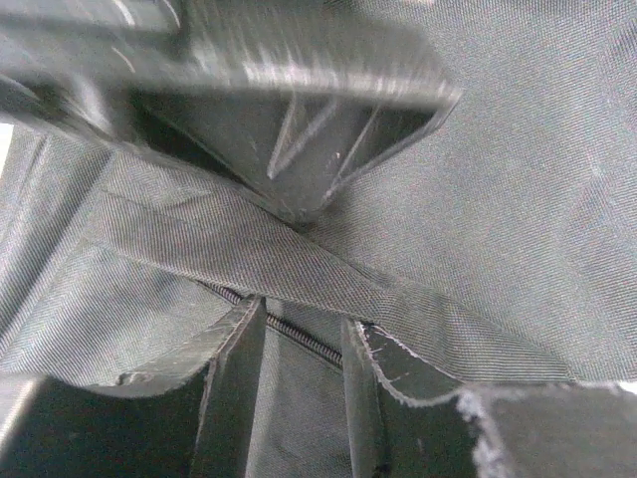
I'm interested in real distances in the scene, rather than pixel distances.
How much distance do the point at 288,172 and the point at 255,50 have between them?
0.048m

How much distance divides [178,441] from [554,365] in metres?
0.155

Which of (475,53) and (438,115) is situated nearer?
(438,115)

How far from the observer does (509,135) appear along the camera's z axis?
0.539 ft

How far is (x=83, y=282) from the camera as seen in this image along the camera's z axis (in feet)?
0.632

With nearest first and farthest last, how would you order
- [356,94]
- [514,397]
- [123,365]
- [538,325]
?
[514,397], [356,94], [538,325], [123,365]

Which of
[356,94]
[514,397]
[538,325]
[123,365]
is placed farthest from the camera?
[123,365]

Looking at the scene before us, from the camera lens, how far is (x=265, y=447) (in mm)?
175

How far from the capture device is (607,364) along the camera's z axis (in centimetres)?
16.0

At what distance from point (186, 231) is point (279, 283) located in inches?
2.12

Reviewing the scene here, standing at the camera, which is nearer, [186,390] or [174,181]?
[186,390]

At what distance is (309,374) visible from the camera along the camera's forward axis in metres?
0.173

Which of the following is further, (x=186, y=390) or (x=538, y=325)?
(x=538, y=325)

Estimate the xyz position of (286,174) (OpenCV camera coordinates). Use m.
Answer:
(-0.011, -0.019, 0.110)

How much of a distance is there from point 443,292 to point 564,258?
53mm

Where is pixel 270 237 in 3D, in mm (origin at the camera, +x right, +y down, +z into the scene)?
(-26, -2, 183)

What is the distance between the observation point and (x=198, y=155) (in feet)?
0.303

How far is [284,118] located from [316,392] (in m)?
0.127

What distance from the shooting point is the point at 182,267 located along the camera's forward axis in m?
0.182

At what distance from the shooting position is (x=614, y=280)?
16.0 centimetres

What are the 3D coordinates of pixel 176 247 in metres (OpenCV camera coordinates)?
(-0.071, 0.003, 0.185)

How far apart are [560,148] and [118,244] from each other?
206 millimetres

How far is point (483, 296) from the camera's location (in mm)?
169
